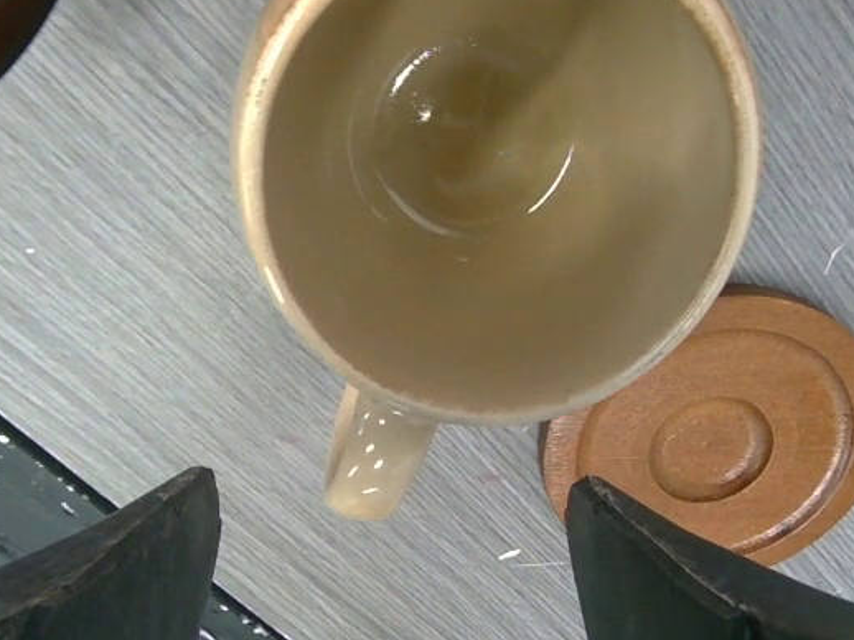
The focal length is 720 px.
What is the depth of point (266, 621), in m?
0.289
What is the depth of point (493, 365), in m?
0.143
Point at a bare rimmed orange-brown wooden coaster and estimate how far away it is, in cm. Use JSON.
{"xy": [736, 439], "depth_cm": 23.6}
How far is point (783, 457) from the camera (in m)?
0.236
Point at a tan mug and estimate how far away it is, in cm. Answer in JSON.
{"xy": [498, 141], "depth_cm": 19.5}
